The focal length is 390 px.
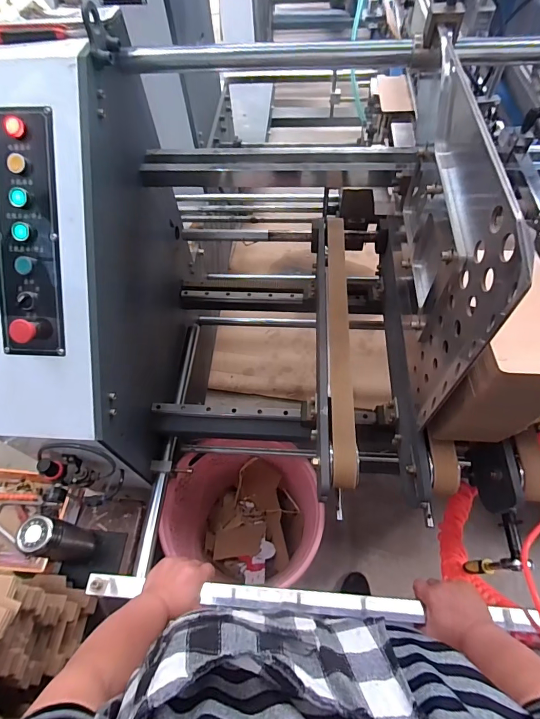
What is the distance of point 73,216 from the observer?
0.646 metres

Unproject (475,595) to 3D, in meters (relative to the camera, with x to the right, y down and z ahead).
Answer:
(0.288, 0.332, 0.547)

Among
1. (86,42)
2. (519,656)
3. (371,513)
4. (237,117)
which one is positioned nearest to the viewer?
(519,656)

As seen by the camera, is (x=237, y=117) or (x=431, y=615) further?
(x=237, y=117)

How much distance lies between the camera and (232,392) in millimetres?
1581

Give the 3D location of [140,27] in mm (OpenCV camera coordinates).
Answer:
(-313, -801, 940)

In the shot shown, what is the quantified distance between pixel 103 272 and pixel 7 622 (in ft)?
1.834

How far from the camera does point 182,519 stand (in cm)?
108.2

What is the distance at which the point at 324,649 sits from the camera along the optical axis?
0.983 ft

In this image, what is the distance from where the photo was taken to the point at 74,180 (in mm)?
639

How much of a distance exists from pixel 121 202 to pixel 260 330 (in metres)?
0.987

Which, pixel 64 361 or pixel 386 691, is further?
pixel 64 361

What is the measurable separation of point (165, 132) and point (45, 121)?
1.842 feet

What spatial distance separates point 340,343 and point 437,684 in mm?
597

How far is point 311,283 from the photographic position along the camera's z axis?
1047 millimetres

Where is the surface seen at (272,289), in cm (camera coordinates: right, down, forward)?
(0.6, -19.3, 107.3)

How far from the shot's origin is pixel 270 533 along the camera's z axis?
1.193 metres

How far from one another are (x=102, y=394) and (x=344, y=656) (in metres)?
0.571

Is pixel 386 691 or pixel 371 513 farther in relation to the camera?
pixel 371 513

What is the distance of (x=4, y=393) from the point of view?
73.6cm

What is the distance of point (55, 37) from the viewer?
62.1 centimetres

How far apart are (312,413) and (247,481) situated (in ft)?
1.650

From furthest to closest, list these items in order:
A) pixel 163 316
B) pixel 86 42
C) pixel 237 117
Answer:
1. pixel 237 117
2. pixel 163 316
3. pixel 86 42
